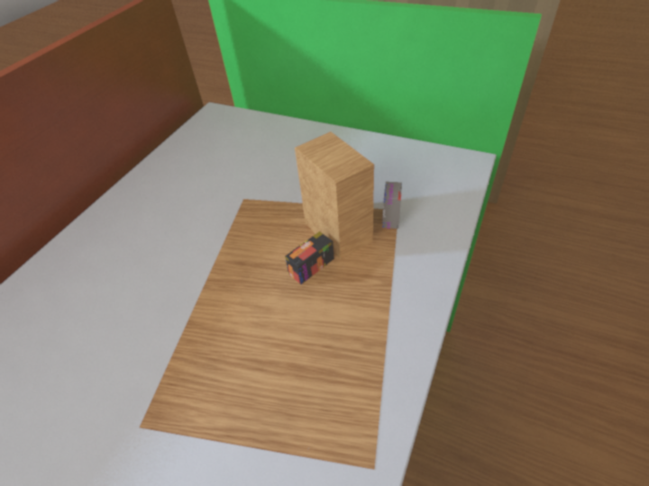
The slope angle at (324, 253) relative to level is 89°.
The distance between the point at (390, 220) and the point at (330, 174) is 17.8 cm.
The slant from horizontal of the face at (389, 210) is 90°.
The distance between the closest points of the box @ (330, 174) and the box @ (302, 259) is 0.7 cm.
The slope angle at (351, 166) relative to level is 0°.
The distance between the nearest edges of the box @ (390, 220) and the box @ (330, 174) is 3.3 cm.
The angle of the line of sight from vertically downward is 42°.
